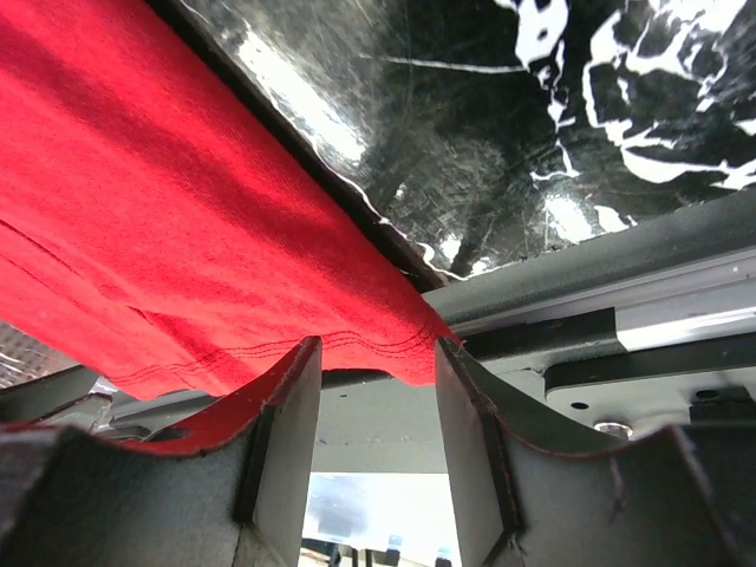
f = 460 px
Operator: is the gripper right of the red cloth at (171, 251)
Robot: Yes
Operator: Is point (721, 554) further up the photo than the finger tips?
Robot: No.
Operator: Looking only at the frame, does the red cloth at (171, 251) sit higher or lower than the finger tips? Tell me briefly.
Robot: In the frame, the red cloth at (171, 251) appears higher than the finger tips.
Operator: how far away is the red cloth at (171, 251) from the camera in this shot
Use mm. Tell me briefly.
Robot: Around 160 mm.
